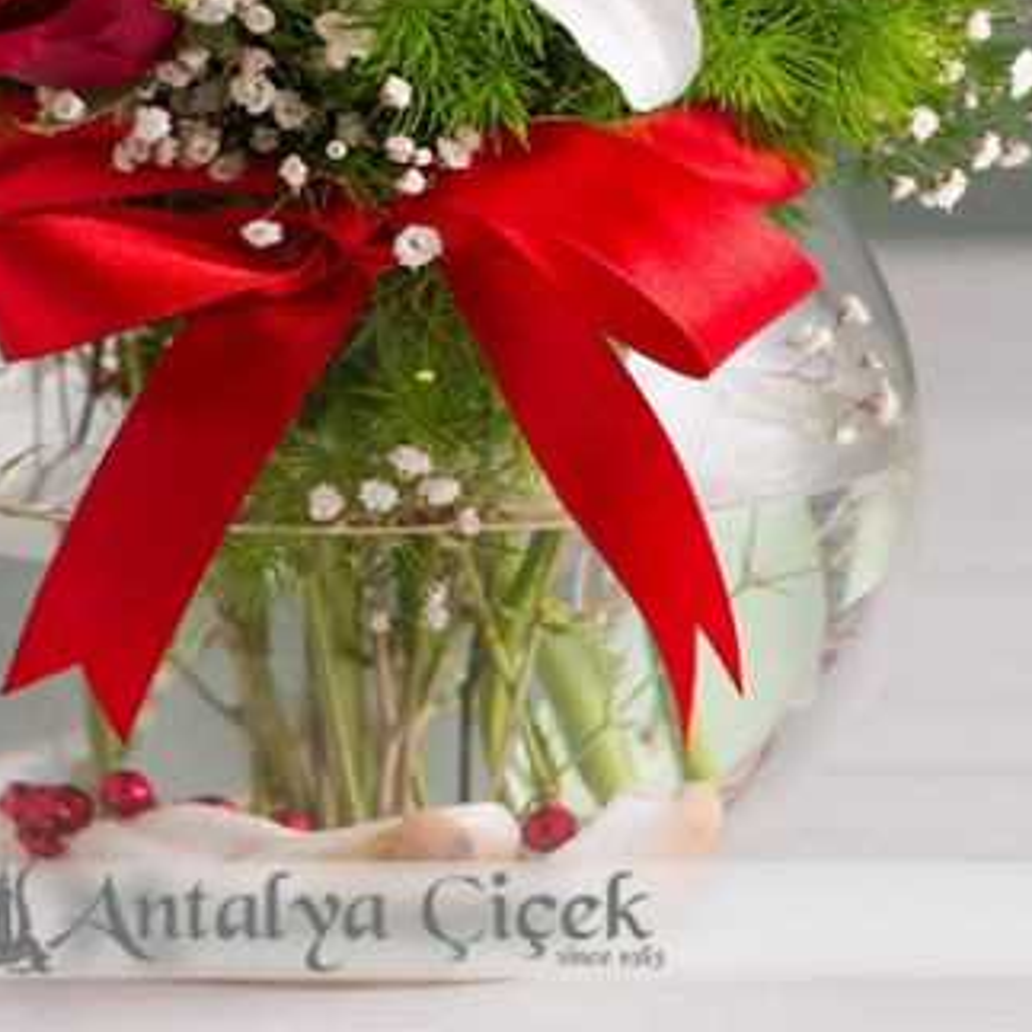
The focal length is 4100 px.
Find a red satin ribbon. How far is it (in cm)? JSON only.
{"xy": [298, 301], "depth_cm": 71.7}
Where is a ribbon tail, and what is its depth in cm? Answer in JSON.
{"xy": [602, 458], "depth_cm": 71.4}
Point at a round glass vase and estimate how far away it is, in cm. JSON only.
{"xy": [349, 589], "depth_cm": 73.3}
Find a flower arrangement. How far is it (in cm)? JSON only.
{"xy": [372, 11], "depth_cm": 68.9}
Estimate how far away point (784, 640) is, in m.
0.767
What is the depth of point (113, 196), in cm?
72.0
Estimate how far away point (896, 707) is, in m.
0.946
